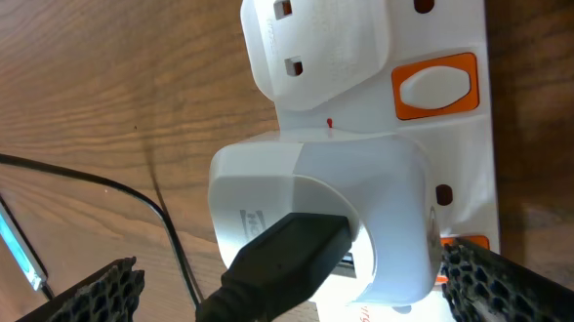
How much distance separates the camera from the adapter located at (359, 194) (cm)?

7.3cm from the camera.

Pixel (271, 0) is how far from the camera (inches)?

It's about 4.0in away.

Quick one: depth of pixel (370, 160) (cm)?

Pixel (370, 160) sits about 7.6cm away.

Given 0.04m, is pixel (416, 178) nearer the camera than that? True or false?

false

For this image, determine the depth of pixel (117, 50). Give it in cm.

About 19.6cm.

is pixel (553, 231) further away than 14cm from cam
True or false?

false

